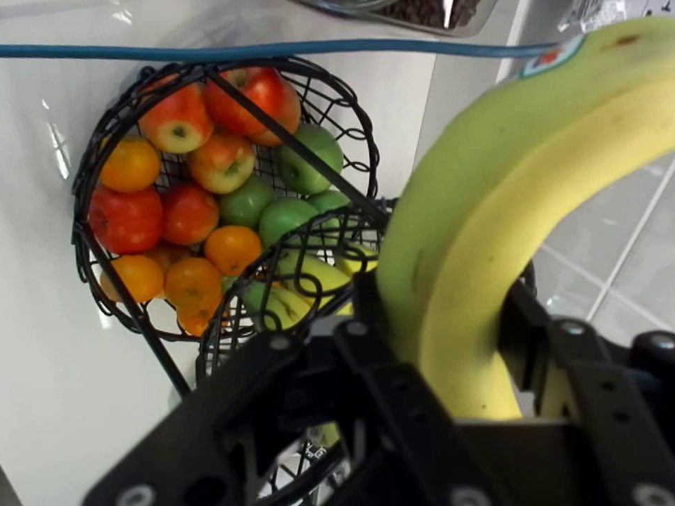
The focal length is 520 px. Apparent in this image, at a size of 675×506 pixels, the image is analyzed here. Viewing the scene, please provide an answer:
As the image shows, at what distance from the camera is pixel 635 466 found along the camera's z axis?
0.244 feet

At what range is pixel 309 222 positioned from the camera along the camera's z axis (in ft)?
1.03

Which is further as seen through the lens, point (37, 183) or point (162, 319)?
point (162, 319)

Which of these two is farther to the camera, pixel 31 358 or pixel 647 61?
pixel 31 358

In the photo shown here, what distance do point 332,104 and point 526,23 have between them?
0.22 meters

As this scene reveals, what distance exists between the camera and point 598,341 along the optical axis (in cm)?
12.2

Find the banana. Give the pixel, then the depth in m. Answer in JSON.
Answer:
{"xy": [490, 196], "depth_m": 0.125}

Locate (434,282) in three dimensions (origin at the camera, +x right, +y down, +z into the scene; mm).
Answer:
(25, 8, 134)

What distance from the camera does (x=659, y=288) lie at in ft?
1.67

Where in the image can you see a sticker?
[550,57]

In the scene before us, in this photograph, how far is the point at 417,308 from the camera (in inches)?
5.45

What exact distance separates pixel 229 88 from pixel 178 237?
0.17m

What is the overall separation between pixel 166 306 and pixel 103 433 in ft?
0.79

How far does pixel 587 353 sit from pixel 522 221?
3.4cm

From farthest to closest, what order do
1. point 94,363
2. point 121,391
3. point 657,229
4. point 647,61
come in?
point 121,391
point 94,363
point 657,229
point 647,61

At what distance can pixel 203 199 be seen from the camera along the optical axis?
1.650 ft

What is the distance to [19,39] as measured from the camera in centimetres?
40.1

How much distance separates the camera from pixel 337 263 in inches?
11.58

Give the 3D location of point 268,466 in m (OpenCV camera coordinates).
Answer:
(-0.015, 0.047, 0.112)
